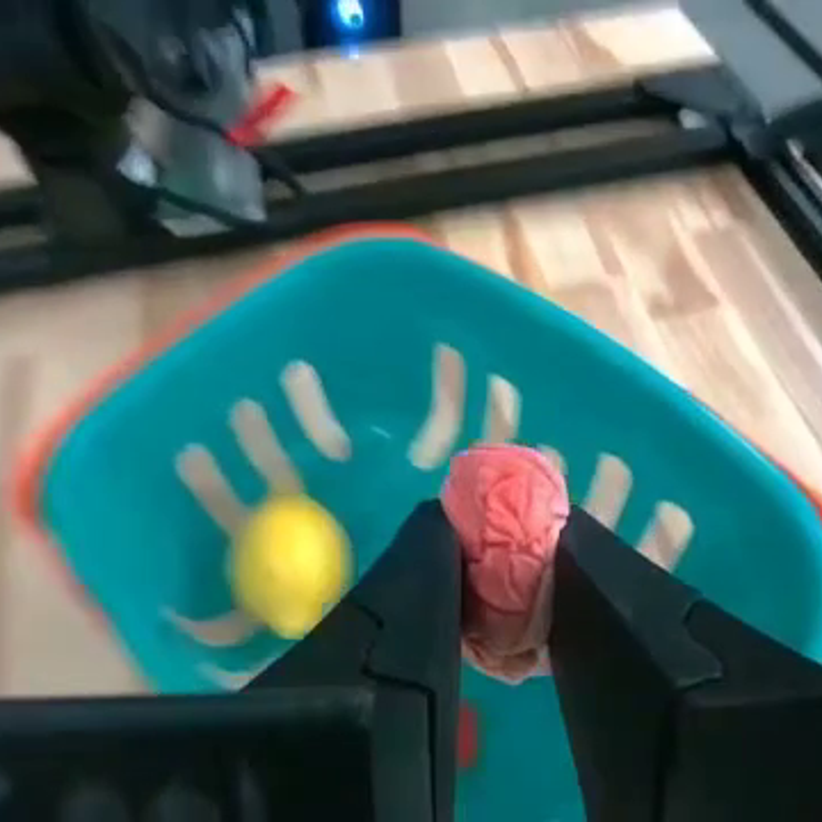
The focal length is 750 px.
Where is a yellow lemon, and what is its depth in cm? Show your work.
Pixel: (291, 567)
Edges: (254, 615), (326, 511)
Size in pixels = √((326 − 254)² + (615 − 511)²) = 126 px
Real size ≈ 4.5 cm
Distance from the camera = focal length × real size ÷ size in pixels = 750 × 4.5 ÷ 126 = 26.8 cm
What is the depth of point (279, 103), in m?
0.491
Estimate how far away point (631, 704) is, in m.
0.070
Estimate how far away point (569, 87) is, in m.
0.466
